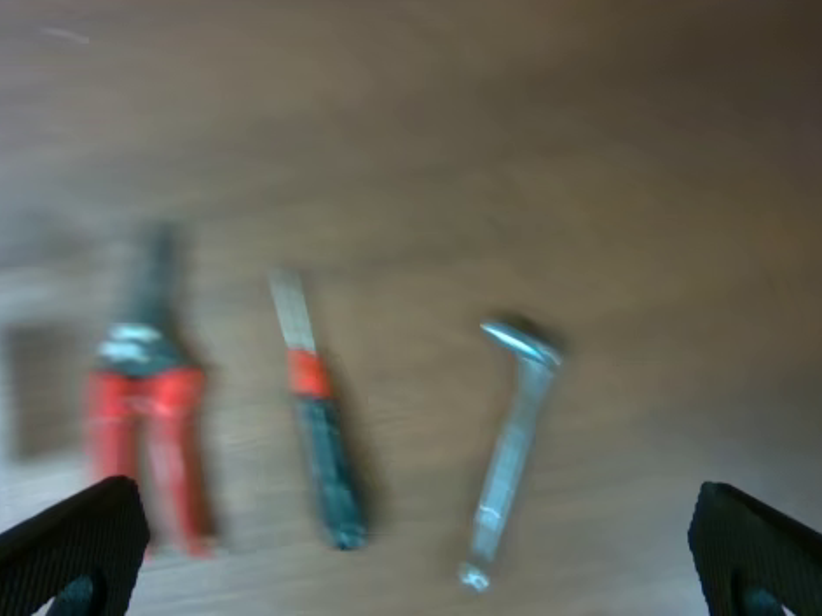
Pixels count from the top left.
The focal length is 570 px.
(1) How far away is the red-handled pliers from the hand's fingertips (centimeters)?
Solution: about 23.8 cm
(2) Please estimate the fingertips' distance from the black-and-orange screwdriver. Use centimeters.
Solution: about 19.4 cm
